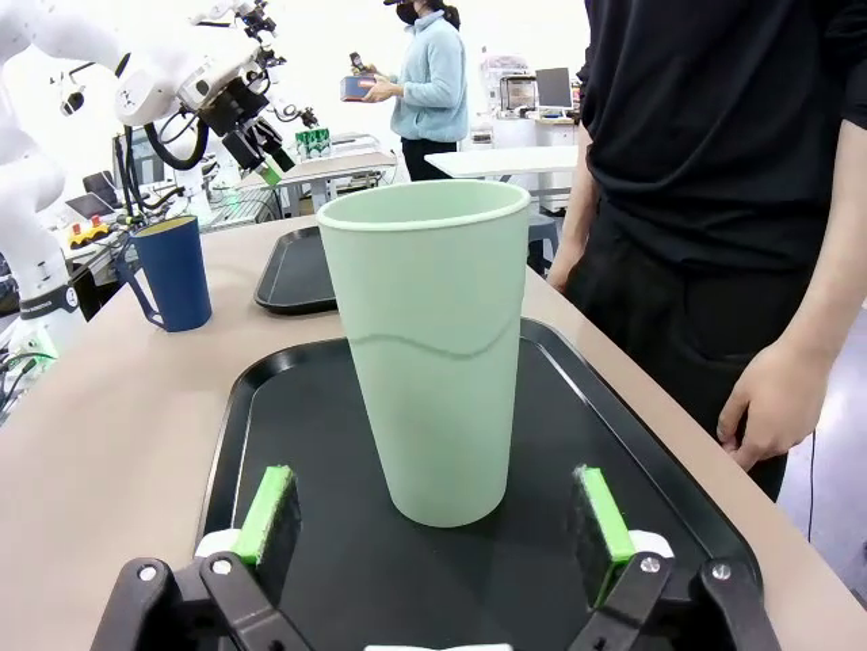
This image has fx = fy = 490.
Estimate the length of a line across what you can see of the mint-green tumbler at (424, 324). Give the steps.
Real span ≈ 17.2 cm
Endpoints: (424, 183), (424, 524)
Span in the image = 524 - 183 = 341 px
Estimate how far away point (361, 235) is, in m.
0.165
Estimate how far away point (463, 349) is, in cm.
18.7
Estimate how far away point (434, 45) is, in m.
1.847
